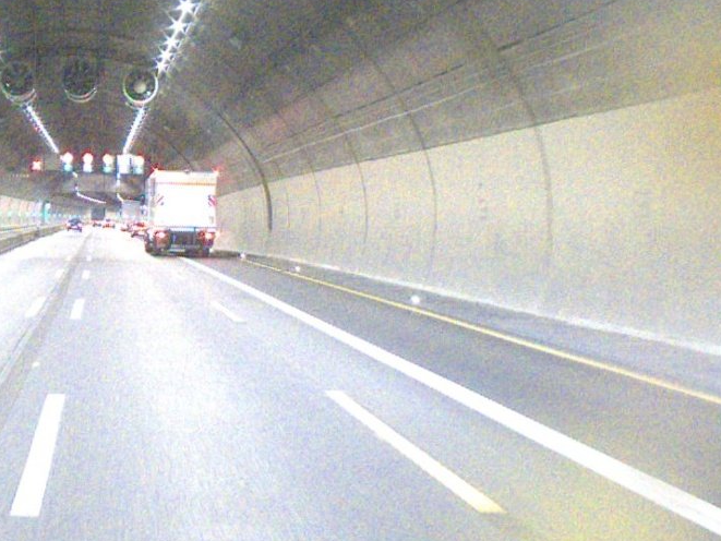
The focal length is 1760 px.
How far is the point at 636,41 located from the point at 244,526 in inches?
604

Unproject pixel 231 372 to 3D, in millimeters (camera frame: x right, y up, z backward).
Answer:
(-1303, -977, -17758)

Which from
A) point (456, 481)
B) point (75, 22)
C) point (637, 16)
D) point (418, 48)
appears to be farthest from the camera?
point (75, 22)

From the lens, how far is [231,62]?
5847 centimetres

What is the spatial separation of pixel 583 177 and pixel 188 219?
44.9 metres

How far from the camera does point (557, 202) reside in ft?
95.7

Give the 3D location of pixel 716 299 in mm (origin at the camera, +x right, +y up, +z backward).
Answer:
(4180, -316, -21565)

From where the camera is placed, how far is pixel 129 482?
10211 millimetres

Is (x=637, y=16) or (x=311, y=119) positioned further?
(x=311, y=119)

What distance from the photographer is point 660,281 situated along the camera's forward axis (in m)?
23.7

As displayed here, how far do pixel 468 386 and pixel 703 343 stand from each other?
5.72m

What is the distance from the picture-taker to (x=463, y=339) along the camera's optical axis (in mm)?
23564

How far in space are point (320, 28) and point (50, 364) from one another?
80.3 ft

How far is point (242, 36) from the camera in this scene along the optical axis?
50.0 metres

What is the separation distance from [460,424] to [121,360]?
6.11 m

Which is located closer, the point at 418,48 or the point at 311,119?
the point at 418,48

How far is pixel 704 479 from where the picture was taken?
1111cm

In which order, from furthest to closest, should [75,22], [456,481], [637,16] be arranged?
[75,22], [637,16], [456,481]

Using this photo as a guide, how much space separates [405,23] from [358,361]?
1559 cm

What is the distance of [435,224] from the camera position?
39.5 m

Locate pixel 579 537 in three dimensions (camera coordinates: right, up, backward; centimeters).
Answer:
(107, -125, -891)

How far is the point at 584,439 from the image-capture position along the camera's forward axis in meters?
13.0

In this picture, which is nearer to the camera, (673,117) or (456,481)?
(456,481)
